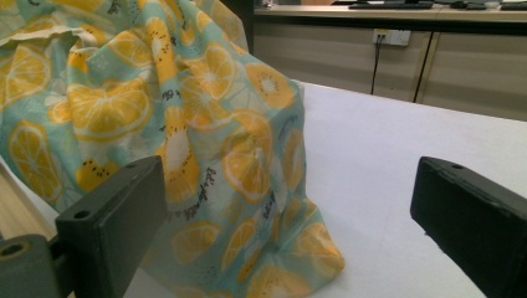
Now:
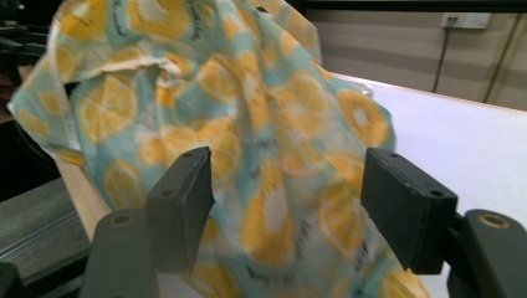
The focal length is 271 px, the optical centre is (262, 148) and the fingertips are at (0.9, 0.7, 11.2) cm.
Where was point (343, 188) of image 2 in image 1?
[246, 138]
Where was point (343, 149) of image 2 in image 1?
[247, 106]
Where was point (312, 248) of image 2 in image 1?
[216, 192]
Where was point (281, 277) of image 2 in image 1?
[182, 212]
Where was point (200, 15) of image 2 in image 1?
out of view
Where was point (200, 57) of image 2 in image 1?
[118, 31]
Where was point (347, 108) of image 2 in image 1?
[255, 77]
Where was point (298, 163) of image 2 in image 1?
[206, 119]
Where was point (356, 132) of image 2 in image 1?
[263, 94]
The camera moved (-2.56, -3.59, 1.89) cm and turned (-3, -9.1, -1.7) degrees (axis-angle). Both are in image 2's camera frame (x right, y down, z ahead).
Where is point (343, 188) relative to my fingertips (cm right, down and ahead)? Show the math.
In image 1: (246, 138)
Lens distortion: small
Corrected for the turn = (246, 138) rotated by (3, 9.1, 1.7) degrees = (290, 124)
Disparity in y = 124 - 188 = -64 px
Pixels from centre = 124 - 148 = -24 px
Depth = (focal length * move down - pixels from centre * move ahead) / disparity = (271 * (-3.59) - (-24) * 1.89) / (-64) = (-972.89 - (-45.36)) / (-64) = -927.53 / (-64) = 14.5 cm
Right of the camera = (x - centre x) * depth / focal length = (343 - 262) * 14.5 / 271 = 4.3 cm
Down from the camera = (y - centre y) * depth / focal length = (188 - 148) * 14.5 / 271 = 2.1 cm
From the fingertips = (right, down, depth) - fingertips = (4.3, 2.1, 14.5) - (0.9, 0.7, 11.2) = (3.4, 1.4, 3.3) cm
Would closing now pinch that exact spot? no
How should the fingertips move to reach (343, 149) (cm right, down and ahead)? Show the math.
In image 1: (247, 106)
Lens distortion: small
Corrected for the turn = (247, 106) rotated by (3, 9.1, 1.7) degrees = (292, 91)
Disparity in y = 91 - 149 = -58 px
Pixels from centre = 91 - 148 = -57 px
Depth = (focal length * move down - pixels from centre * move ahead) / disparity = (271 * (-3.59) - (-57) * 1.89) / (-58) = (-972.89 - (-107.73)) / (-58) = -865.16 / (-58) = 14.9 cm
Right of the camera = (x - centre x) * depth / focal length = (343 - 262) * 14.9 / 271 = 4.5 cm
Down from the camera = (y - centre y) * depth / focal length = (149 - 148) * 14.9 / 271 = 0.1 cm
From the fingertips = (right, down, depth) - fingertips = (4.5, 0.1, 14.9) - (0.9, 0.7, 11.2) = (3.6, -0.6, 3.7) cm
Would closing now pinch that exact spot? no
